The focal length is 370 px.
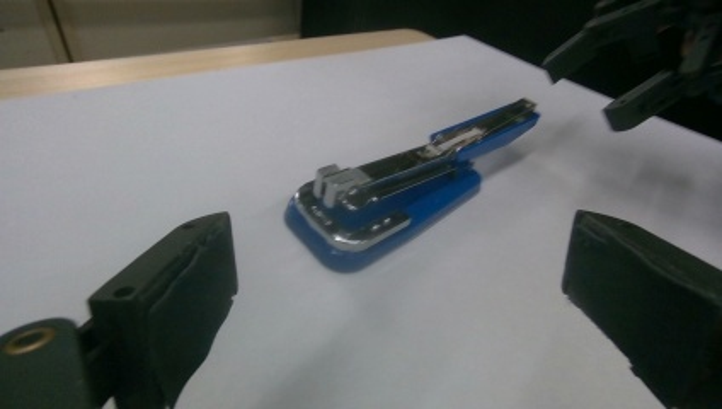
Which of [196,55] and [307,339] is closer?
[307,339]

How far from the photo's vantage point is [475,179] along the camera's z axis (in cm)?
24.7

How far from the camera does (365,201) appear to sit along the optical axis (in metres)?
0.19

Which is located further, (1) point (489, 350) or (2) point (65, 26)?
(2) point (65, 26)

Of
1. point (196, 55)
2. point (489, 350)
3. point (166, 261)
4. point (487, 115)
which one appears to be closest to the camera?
point (166, 261)

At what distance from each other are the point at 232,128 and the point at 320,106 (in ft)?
0.26

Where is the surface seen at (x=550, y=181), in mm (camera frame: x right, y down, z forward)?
(148, -17, 283)

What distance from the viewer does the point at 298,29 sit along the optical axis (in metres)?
1.55

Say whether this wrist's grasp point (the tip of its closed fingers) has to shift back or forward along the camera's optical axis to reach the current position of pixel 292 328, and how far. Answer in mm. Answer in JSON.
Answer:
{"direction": "forward", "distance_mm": 43}

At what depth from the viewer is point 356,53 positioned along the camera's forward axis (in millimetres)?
414

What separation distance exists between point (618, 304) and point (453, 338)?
9.5 centimetres

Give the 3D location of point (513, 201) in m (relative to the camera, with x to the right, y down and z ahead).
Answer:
(0.106, -0.001, 0.253)

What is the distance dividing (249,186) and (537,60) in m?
0.68

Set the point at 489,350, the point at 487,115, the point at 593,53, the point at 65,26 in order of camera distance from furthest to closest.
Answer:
1. the point at 65,26
2. the point at 593,53
3. the point at 487,115
4. the point at 489,350

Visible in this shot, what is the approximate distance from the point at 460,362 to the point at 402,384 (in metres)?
0.03

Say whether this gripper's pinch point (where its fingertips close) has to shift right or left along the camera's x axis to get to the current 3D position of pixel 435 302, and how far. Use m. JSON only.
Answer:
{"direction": "right", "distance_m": 0.026}

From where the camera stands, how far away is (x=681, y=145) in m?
0.39

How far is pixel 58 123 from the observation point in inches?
8.98

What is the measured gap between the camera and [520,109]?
28.2 cm

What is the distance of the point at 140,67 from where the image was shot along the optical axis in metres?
0.33

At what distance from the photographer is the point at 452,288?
18.6 cm

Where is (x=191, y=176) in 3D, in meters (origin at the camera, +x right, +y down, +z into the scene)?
(-0.098, -0.016, 0.214)

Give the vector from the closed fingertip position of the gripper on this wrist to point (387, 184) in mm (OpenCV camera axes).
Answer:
(4, -17, 86)

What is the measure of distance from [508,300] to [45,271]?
21.2 cm

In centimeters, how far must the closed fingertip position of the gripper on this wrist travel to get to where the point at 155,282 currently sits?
6.7

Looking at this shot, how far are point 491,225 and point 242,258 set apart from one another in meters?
0.15

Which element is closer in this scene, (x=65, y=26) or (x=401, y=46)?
(x=401, y=46)
